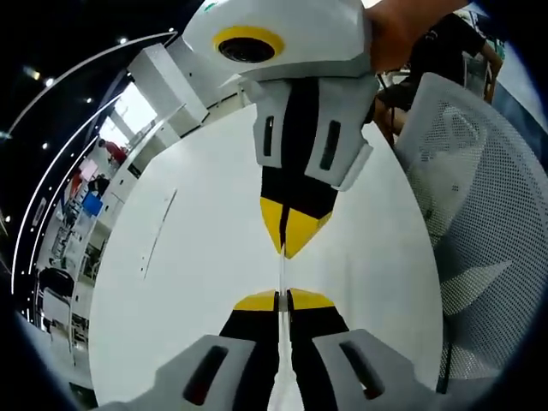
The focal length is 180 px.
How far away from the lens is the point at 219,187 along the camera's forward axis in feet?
1.340

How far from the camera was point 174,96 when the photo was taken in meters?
2.894

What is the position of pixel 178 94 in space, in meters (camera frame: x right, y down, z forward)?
(-2.151, -2.394, 2.911)

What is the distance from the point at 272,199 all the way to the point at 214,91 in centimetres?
489.6

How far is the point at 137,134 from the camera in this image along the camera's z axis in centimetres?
323.0

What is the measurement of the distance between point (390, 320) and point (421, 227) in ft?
0.422

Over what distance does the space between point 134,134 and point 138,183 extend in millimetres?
5213

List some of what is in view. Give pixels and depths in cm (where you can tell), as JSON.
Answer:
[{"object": "white table", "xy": [197, 257], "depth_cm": 31.0}, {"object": "clear bag", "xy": [282, 272]}]

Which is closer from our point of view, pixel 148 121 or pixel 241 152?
pixel 241 152

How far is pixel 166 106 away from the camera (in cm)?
310.2

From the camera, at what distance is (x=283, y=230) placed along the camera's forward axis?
0.134 m

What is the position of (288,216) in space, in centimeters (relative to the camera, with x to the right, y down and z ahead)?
(0.7, 0.8, 12.9)

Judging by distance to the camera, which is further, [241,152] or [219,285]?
[241,152]

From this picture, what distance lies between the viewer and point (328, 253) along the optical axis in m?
0.226

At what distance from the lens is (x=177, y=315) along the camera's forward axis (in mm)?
247

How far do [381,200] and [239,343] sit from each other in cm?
25.4

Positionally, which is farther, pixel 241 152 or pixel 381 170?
pixel 241 152

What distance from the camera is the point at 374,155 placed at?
285mm
